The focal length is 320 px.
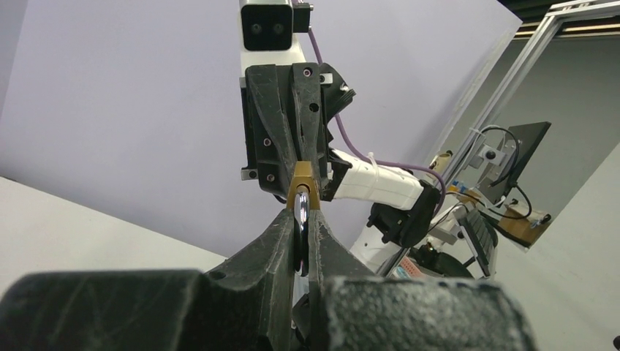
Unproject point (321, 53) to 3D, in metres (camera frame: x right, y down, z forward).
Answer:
(0.017, -0.308, 0.779)

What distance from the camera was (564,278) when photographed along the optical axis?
2.104m

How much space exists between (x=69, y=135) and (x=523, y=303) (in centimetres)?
278.5

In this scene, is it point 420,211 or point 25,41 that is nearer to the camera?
point 420,211

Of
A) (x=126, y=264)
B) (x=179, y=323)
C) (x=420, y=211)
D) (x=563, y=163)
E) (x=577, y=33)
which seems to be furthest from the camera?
(x=577, y=33)

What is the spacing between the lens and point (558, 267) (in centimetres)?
216.6

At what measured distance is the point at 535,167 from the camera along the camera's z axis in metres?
2.661

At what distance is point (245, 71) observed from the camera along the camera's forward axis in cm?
27.2

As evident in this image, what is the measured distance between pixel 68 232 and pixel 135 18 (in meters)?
0.476

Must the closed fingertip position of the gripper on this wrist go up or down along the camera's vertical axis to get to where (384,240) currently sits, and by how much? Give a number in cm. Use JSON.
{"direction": "down", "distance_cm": 9.1}

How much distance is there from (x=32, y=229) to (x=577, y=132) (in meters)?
3.212

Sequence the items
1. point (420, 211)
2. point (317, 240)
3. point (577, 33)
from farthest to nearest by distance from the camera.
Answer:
1. point (577, 33)
2. point (420, 211)
3. point (317, 240)

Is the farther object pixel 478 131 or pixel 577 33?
pixel 577 33

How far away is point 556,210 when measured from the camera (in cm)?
235.9

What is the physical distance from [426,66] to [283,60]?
2.224 ft

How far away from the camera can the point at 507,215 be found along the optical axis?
276.6 cm

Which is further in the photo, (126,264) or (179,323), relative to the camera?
(126,264)

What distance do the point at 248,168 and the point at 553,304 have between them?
2603 millimetres

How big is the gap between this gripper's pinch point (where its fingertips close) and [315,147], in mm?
91

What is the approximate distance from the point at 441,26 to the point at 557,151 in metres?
2.386

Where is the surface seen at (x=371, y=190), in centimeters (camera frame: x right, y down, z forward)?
(8.4, 1.7, 46.2)

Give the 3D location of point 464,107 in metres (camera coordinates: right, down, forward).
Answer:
(0.432, -0.206, 0.907)

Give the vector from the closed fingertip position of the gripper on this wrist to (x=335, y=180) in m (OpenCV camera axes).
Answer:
(0.031, -0.015, 0.251)

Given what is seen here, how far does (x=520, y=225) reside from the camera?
103.05 inches

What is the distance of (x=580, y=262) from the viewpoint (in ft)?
6.738

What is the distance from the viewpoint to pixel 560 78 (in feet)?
9.216

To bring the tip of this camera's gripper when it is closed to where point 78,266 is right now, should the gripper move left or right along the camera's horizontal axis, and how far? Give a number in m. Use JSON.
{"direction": "left", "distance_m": 0.448}
